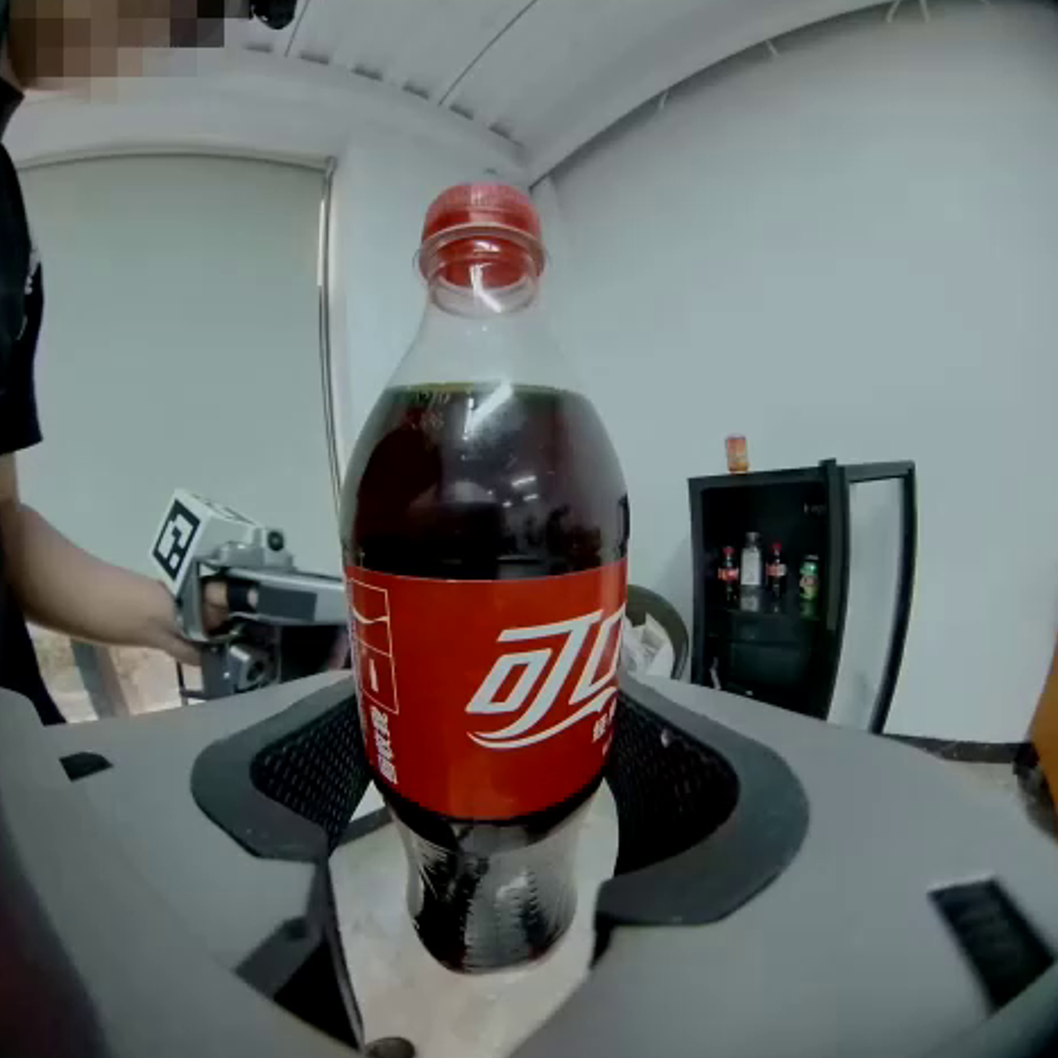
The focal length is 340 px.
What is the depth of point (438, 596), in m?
0.067
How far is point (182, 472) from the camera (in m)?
0.774
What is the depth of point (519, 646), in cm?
6.7
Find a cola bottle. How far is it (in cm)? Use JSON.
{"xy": [485, 506], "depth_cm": 6.7}
